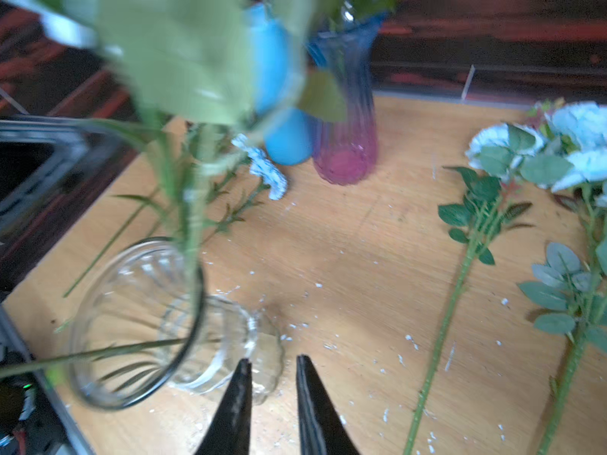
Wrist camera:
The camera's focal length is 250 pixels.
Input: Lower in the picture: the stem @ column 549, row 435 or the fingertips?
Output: In the picture, the stem @ column 549, row 435 appears lower than the fingertips.
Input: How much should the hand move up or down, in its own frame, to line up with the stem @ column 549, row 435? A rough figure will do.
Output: Shift 17cm down.
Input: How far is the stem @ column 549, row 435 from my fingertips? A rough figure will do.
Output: Something like 31cm.
